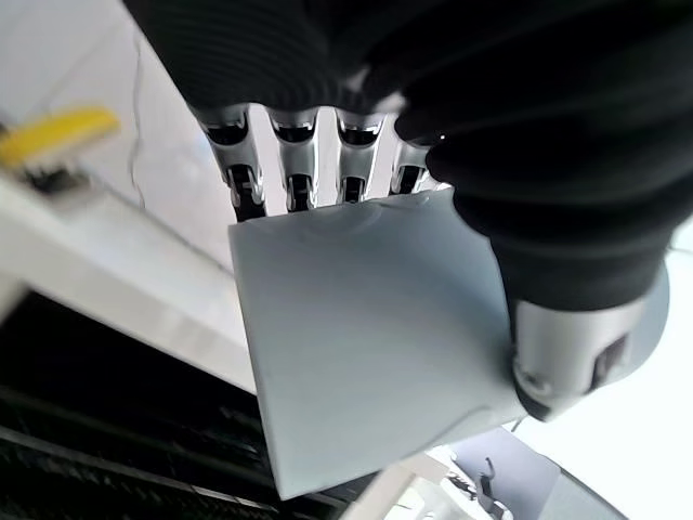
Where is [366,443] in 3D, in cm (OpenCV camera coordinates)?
(0.4, 4.6, 9.5)

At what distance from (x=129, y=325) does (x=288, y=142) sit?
9.44 inches

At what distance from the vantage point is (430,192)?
0.382 feet

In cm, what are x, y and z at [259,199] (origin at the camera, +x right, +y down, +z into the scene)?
(-4.3, -3.6, 15.5)

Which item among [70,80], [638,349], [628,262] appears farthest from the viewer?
[70,80]

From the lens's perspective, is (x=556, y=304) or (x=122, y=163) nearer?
(x=556, y=304)

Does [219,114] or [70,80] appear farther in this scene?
[70,80]

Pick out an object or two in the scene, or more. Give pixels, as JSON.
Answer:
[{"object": "cup", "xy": [368, 325]}]

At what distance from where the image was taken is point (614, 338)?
0.239ft

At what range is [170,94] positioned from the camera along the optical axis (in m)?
0.703

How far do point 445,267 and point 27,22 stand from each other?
87.1cm

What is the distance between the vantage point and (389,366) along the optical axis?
0.305 ft

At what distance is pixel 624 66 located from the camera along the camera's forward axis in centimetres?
3.9

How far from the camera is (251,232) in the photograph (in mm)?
105

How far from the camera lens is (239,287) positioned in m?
0.091

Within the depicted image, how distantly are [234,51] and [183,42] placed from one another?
0.010 meters

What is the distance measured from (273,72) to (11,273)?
28.1cm

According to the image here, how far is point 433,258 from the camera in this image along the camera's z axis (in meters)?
0.105
